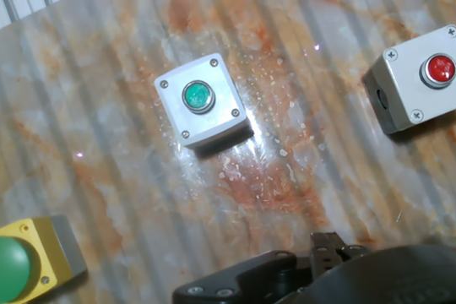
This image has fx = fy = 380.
### I'd like to know the width of the small green button seen at 201,100. A rough figure will do.
about 30 mm

### How far back from the lens is the small green button seen at 201,100? A rough figure will do.
about 352 mm

### What distance is the large green dome from the camera at? A rough figure will do.
about 341 mm

### Tell me the distance between the camera and the small red button seen at 429,76. A rough figure will do.
about 337 mm

